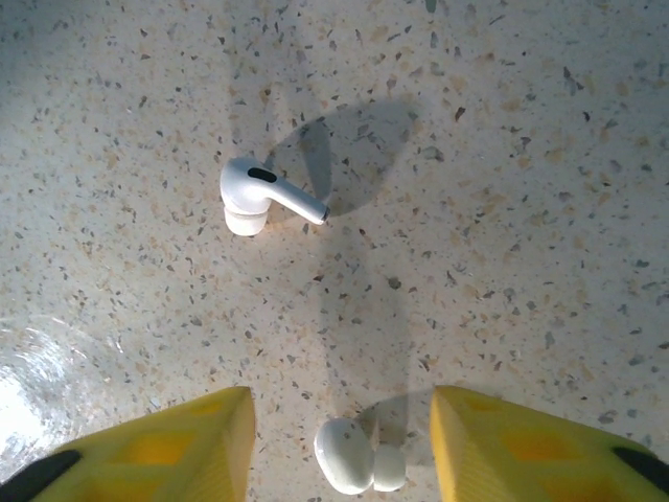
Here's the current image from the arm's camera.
<question>Straight-line distance, gripper fingertips to the white earbud at (249, 187)? [cm]</question>
<answer>6.1cm</answer>
